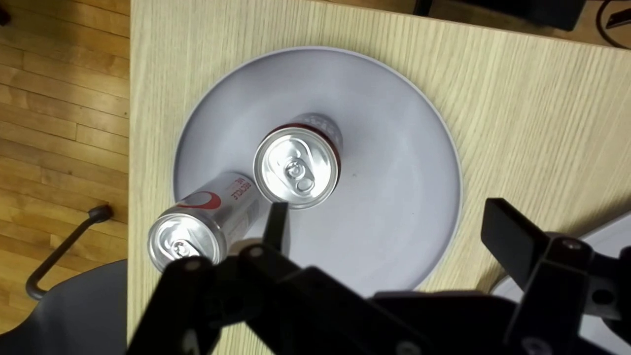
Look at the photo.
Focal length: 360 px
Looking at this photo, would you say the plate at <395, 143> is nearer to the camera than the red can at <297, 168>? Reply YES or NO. NO
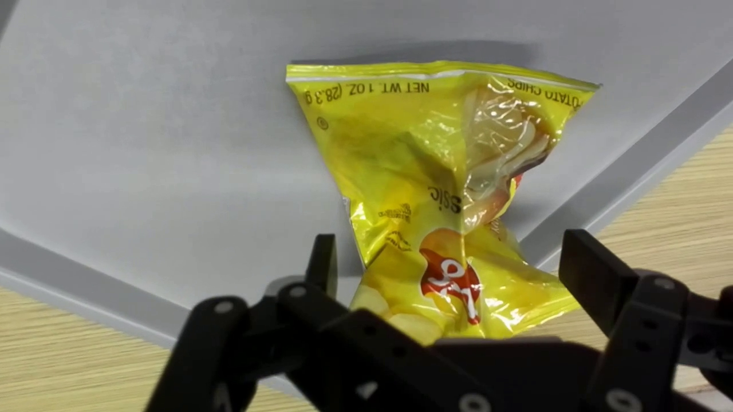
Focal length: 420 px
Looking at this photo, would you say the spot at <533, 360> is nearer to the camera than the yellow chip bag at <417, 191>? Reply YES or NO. YES
